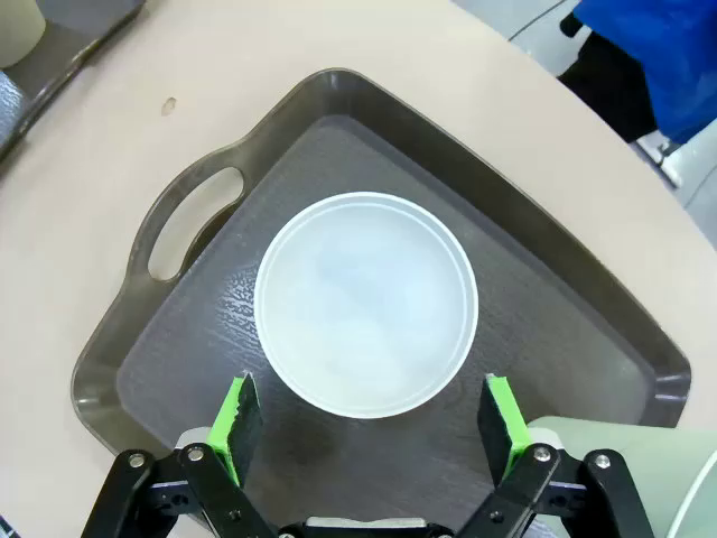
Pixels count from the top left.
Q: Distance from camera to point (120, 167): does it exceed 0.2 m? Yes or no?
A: Yes
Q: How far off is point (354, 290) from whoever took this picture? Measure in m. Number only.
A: 0.244
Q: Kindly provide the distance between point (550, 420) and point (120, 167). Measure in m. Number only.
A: 0.340
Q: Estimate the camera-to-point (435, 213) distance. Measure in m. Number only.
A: 0.268
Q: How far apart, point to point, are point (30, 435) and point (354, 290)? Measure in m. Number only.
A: 0.262
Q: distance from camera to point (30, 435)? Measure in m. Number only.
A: 0.209
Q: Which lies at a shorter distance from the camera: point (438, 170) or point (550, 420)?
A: point (550, 420)
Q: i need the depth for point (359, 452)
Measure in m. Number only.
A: 0.237
